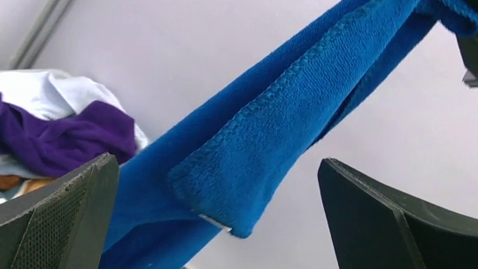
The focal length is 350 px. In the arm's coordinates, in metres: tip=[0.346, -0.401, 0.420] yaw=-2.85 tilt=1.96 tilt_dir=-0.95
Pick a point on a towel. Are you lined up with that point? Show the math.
Towel: at (287, 123)
Where the gripper would land if lowered vertically: (217, 166)
Gap right in the image ≈ 0.015 m
Gap up in the image ≈ 0.010 m
Image right, in the arm's axes = (cos(yaw), sin(yaw)) = (cos(-2.85), sin(-2.85)) = (-0.958, -0.287)
Image up, in the arm's axes = (-sin(yaw), cos(yaw)) = (0.287, -0.958)
Move = gap right × image right + gap up × image up = 0.015 × (-0.958, -0.287) + 0.010 × (0.287, -0.958) = (-0.011, -0.014) m
New position = tip + move = (0.346, -0.401) + (-0.011, -0.014) = (0.335, -0.415) m
Length of the move = √((-0.011)² + (-0.014)²) = 0.018 m
Lined up (within 0.02 m)? 0.018 < 0.02, so yes
